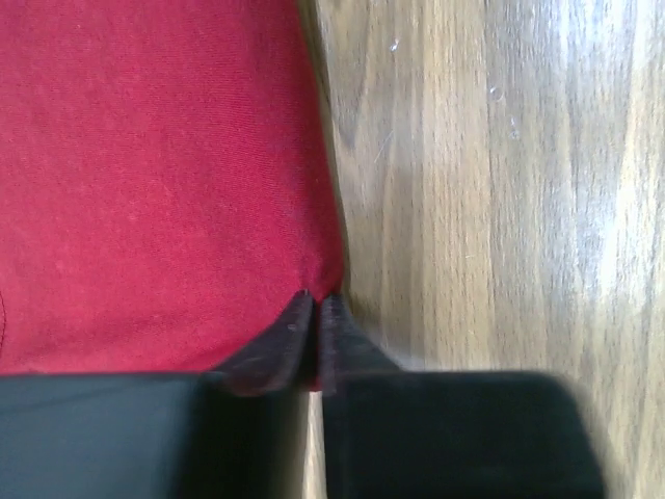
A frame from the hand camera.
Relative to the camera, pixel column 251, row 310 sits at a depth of 16 cm.
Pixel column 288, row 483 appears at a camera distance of 8 cm.
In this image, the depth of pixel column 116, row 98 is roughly 15 cm.
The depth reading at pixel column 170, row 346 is 17 cm.
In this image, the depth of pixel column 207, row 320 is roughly 17 cm.
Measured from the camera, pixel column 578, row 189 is 12 cm away.
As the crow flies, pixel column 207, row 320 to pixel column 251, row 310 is 2 cm.
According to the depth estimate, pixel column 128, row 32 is 14 cm from the camera.
